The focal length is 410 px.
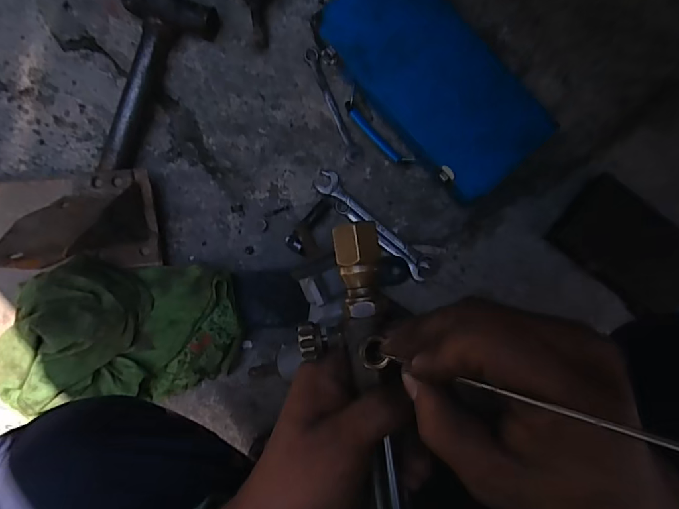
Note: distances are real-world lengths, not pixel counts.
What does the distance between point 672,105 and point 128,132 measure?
2.535 feet

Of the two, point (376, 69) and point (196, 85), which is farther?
point (196, 85)

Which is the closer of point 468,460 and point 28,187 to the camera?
point 468,460

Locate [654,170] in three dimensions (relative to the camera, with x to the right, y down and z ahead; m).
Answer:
(0.470, -0.125, 0.589)

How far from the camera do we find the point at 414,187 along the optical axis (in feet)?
1.87

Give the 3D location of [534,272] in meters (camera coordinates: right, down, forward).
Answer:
(0.284, 0.026, 0.582)

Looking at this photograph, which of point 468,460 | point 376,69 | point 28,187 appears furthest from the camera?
point 28,187

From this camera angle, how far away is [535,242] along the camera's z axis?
58.3 centimetres

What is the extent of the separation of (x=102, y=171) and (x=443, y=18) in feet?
1.65

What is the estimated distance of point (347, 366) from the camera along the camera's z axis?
9.13 inches

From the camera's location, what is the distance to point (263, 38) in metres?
0.57

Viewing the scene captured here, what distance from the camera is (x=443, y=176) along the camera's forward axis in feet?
1.65

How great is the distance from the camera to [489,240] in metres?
0.58

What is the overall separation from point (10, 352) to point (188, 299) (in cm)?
22.6

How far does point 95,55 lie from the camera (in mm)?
632

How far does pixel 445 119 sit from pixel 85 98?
1.735 feet

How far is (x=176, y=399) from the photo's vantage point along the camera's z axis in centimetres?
62.0

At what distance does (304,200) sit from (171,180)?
0.20m

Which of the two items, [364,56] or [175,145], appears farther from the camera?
[175,145]

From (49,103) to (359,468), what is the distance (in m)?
0.71

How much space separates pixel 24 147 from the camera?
0.65 m

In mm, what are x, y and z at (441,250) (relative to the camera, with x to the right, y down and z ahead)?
(146, -6, 580)

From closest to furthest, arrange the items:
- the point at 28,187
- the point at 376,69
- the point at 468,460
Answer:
1. the point at 468,460
2. the point at 376,69
3. the point at 28,187
